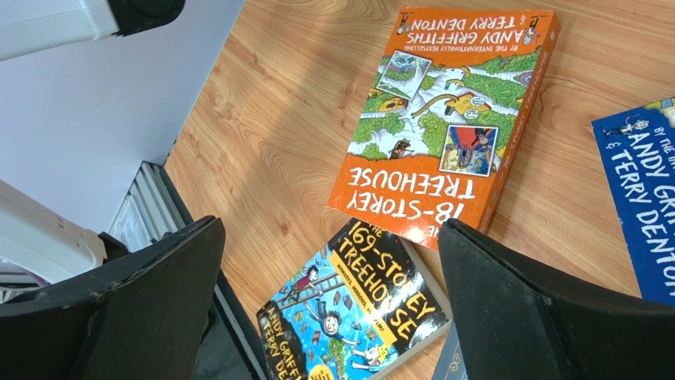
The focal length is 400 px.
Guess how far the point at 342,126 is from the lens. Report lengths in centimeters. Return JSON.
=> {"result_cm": 44.0}
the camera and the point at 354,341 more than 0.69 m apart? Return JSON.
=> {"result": false}
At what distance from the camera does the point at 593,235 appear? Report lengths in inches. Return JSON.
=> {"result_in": 10.5}
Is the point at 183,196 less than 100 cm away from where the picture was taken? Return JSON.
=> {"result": true}
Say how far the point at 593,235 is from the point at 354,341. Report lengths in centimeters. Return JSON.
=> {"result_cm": 20.2}
